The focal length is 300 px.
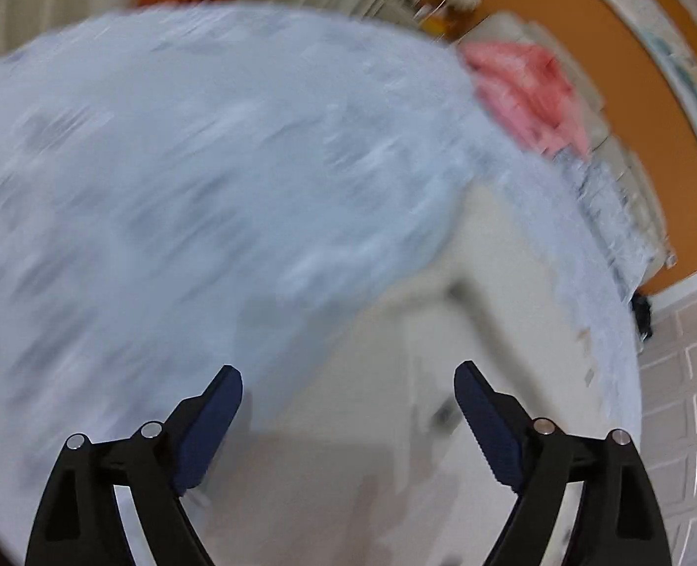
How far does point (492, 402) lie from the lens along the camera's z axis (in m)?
0.08

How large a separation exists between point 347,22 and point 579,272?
2.344ft

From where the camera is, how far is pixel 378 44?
43.7 centimetres

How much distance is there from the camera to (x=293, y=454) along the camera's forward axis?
0.400 feet

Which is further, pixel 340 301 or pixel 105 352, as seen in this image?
pixel 340 301

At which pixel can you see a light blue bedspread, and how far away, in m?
[174,183], 0.139 m

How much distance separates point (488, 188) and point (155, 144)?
387 mm

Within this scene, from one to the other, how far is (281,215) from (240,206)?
0.03m

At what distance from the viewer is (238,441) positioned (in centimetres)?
11.2

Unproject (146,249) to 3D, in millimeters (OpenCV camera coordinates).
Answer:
(-95, -16, 120)

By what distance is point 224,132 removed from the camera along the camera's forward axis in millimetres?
169

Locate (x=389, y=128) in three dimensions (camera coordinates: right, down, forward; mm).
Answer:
(42, -158, 282)

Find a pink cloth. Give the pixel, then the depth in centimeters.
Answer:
(525, 90), 89.5 centimeters

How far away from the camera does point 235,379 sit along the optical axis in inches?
4.02

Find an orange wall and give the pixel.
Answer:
(594, 60)

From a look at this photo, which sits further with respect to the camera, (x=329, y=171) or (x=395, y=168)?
(x=395, y=168)

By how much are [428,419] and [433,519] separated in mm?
69

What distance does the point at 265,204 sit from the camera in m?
0.17

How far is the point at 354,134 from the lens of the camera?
0.24 m

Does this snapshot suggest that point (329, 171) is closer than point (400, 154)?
Yes
